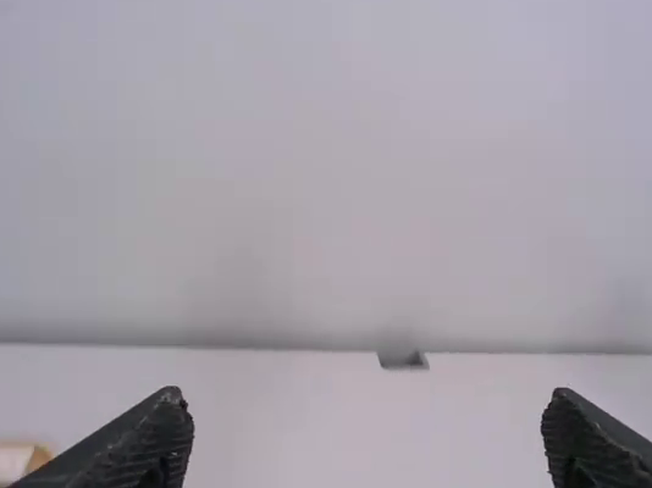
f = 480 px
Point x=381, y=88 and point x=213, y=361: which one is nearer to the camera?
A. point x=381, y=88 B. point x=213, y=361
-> A. point x=381, y=88
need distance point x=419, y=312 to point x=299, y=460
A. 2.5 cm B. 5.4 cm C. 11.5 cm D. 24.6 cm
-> D. 24.6 cm
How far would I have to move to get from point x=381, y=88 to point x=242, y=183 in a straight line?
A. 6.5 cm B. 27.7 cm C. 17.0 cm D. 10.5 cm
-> C. 17.0 cm
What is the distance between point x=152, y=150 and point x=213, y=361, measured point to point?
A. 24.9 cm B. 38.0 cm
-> A. 24.9 cm
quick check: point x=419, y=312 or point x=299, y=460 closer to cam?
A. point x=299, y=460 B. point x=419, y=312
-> A. point x=299, y=460
